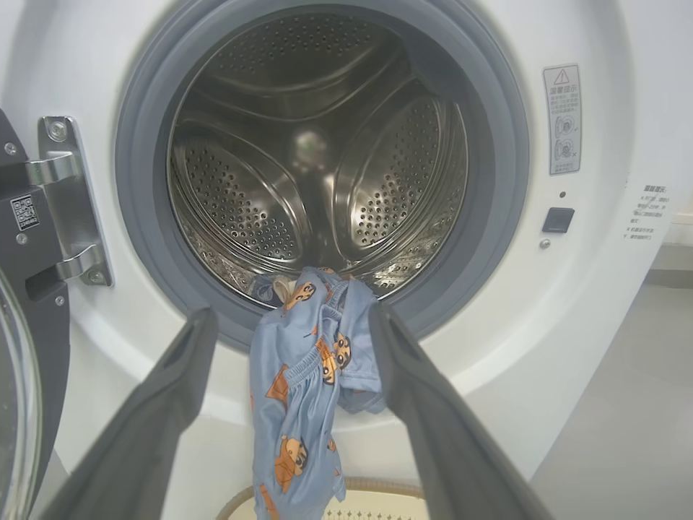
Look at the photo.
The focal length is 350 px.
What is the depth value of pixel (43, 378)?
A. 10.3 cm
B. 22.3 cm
B
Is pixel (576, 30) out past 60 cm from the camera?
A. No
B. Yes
A
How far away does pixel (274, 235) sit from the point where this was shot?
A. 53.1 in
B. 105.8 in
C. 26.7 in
C
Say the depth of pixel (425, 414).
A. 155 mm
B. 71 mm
B
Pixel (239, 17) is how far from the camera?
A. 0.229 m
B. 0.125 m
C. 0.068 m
A
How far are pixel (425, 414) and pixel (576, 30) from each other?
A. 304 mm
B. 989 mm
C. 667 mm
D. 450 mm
A
